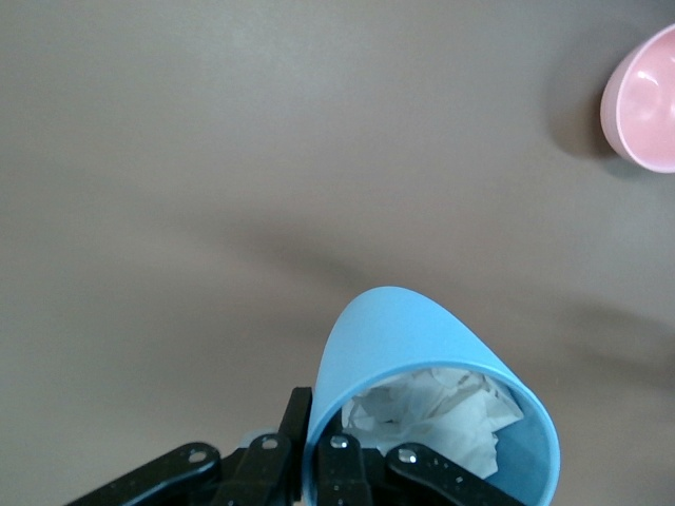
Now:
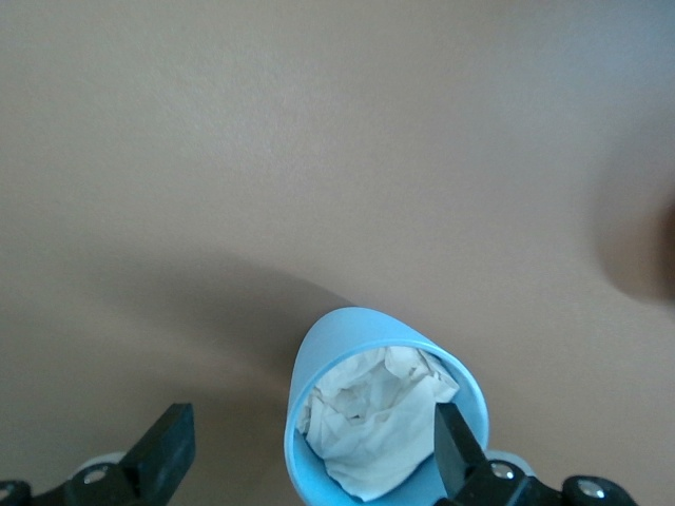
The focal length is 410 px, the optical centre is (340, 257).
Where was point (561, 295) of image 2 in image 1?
[523, 159]
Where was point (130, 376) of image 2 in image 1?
[273, 227]
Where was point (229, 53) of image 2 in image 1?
[310, 28]
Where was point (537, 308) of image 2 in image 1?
[508, 168]
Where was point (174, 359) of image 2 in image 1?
[296, 215]
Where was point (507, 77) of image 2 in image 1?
[481, 19]
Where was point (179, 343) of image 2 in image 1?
[298, 205]
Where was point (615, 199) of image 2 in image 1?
[557, 92]
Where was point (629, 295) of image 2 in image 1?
[568, 155]
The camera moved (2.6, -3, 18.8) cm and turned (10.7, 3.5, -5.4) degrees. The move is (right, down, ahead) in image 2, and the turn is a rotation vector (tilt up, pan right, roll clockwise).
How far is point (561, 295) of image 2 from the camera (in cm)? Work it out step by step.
Match in image 1: (523, 159)
Lens distortion: small
Without the rotation = (523, 159) rotated by (-10.7, -3.5, 5.4) degrees = (494, 254)
Parallax in x = 494 - 561 = -67 px
Pixels from centre = 494 - 340 = 154 px
Depth = (focal length × move right - pixels from centre × move ahead) / parallax = (410 × 2.6 - 154 × 18.8) / (-67) = (1066 - 2895.2) / (-67) = -1829.2 / (-67) = 27.3 cm
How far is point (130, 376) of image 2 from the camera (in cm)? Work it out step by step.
Match in image 1: (273, 227)
Lens distortion: small
Without the rotation = (273, 227) rotated by (-10.7, -3.5, 5.4) degrees = (246, 296)
Parallax in x = 246 - 130 = 116 px
Pixels from centre = 246 - 340 = -94 px
Depth = (focal length × move right - pixels from centre × move ahead) / parallax = (410 × 2.6 - (-94) × 18.8) / 116 = (1066 - (-1767.2)) / 116 = 2833.2 / 116 = 24.4 cm
